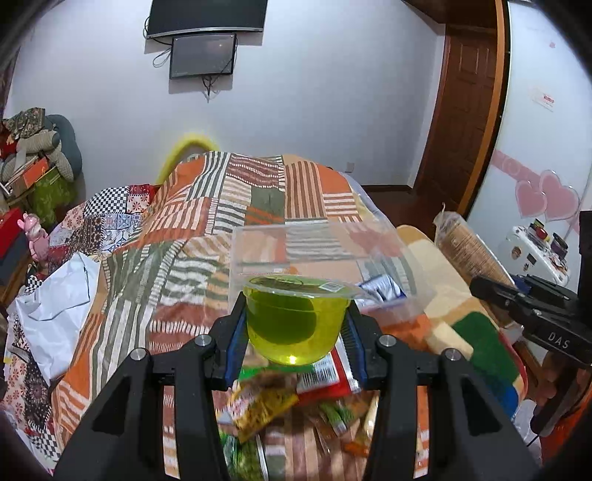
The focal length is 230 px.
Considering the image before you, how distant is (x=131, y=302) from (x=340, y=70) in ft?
5.891

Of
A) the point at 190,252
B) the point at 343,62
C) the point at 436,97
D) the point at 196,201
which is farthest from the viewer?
the point at 436,97

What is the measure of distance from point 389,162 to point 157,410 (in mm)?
2358

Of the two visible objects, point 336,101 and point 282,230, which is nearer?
point 282,230

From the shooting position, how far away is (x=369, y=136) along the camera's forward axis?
1.773m

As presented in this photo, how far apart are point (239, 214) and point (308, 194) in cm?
24.6

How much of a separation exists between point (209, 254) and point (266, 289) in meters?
0.325

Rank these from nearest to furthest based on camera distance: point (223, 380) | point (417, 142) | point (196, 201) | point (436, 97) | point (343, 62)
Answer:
1. point (223, 380)
2. point (196, 201)
3. point (343, 62)
4. point (436, 97)
5. point (417, 142)

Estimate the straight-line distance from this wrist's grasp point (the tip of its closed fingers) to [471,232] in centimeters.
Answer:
16.0

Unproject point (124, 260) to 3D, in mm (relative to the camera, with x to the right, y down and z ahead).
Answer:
(-324, 40, 338)

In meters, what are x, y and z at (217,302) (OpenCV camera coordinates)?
(-0.113, 0.090, 0.303)

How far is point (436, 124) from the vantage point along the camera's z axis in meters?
1.721

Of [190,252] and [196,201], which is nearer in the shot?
[190,252]

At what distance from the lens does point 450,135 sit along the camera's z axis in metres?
1.611

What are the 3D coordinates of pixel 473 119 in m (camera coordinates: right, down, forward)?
(1.536, -1.037, 1.314)

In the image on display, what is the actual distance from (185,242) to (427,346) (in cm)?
41.0

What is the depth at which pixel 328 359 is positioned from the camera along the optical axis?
194mm

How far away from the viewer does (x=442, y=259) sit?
1.305ft

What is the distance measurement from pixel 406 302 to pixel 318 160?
1.665 metres

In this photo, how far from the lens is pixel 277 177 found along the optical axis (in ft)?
2.430

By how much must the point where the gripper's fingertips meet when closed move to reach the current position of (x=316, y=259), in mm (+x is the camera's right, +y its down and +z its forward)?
(35, 0, 262)

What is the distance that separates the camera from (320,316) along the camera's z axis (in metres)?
0.087

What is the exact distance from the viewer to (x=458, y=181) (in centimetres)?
163.3

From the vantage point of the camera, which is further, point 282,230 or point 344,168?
point 344,168

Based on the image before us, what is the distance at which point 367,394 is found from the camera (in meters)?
0.171

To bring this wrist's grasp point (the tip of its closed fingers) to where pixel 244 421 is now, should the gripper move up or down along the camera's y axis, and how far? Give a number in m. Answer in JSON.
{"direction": "down", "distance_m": 0.127}

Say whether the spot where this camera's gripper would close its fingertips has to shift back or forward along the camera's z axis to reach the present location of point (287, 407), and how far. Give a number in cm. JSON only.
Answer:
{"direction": "forward", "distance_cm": 2.5}
